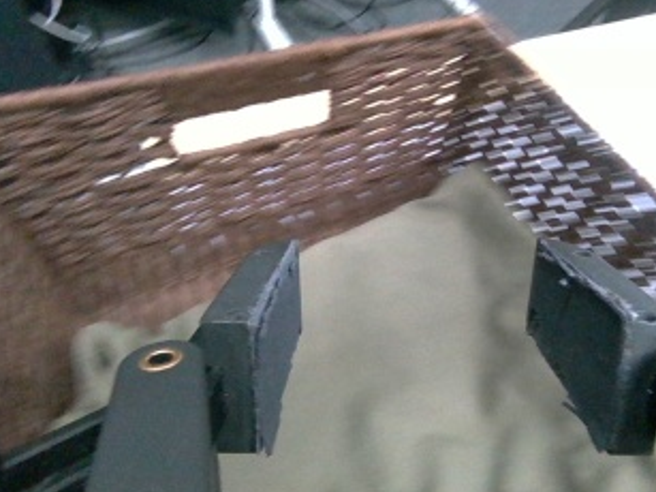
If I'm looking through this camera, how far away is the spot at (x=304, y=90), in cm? 24 centimeters
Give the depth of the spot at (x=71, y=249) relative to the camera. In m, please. 0.27 meters
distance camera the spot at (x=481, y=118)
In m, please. 0.27 meters
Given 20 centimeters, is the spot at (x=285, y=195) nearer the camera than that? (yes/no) no
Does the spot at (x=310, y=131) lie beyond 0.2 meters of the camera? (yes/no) yes
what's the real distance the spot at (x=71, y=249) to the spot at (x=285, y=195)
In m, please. 0.12 meters
